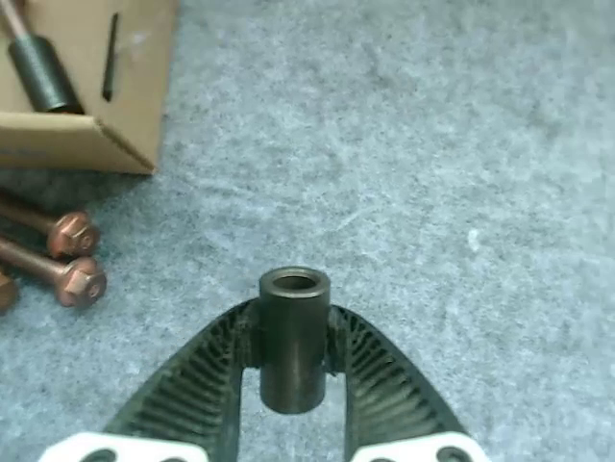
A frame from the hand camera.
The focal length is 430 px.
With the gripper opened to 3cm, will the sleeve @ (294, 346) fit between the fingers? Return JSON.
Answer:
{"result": true}
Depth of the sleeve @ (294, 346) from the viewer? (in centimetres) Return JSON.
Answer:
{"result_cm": 10.4}
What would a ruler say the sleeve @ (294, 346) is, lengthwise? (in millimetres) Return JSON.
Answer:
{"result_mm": 38}
